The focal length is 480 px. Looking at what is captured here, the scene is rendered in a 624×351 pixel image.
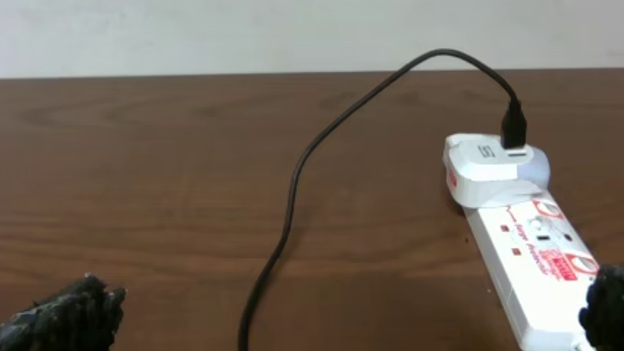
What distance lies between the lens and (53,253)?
362 mm

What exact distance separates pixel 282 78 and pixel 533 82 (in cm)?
31.5

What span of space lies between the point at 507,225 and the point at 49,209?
36.0 centimetres

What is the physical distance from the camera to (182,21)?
583mm

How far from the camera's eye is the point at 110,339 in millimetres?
101

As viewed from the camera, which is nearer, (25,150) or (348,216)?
(348,216)

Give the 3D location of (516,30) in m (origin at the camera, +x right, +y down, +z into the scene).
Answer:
(0.258, -0.183, 0.576)

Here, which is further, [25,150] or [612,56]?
[612,56]

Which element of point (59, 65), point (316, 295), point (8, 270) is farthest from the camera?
point (59, 65)

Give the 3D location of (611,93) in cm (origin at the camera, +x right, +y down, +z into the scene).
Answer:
(35.8, -9.8, 54.2)

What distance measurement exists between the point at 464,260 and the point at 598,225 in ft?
0.386

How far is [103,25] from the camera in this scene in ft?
1.927

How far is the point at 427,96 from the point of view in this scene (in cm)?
55.2

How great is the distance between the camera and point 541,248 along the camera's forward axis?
0.304 metres

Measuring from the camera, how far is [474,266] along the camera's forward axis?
1.086 ft

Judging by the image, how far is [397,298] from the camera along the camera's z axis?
1.023ft

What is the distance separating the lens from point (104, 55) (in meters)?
0.611

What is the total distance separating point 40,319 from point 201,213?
1.029 feet

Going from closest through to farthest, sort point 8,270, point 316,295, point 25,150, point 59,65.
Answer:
point 316,295 → point 8,270 → point 25,150 → point 59,65

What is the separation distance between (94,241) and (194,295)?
10.2cm

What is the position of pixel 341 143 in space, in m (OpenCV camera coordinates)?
(0.030, -0.033, 0.472)

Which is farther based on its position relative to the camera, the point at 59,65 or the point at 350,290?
the point at 59,65

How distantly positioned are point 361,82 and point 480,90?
0.475 ft
